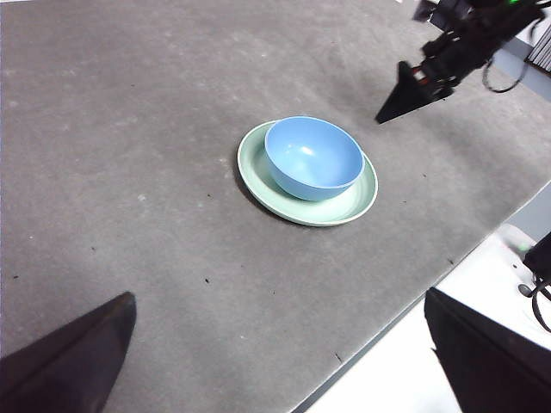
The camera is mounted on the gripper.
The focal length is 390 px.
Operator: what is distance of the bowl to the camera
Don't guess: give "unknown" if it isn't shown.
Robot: approx. 570 mm
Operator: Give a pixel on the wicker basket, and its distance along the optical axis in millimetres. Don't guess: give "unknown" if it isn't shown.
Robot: unknown
